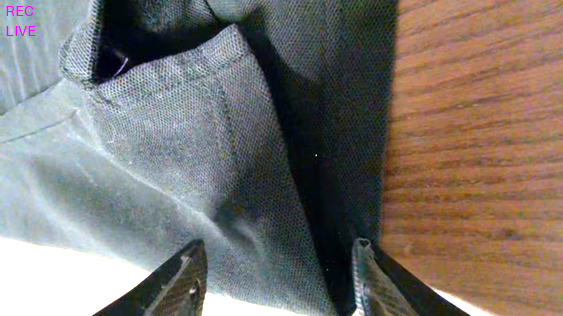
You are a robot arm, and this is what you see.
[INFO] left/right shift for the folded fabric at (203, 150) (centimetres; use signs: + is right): -2.7
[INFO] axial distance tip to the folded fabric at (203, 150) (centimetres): 2.1
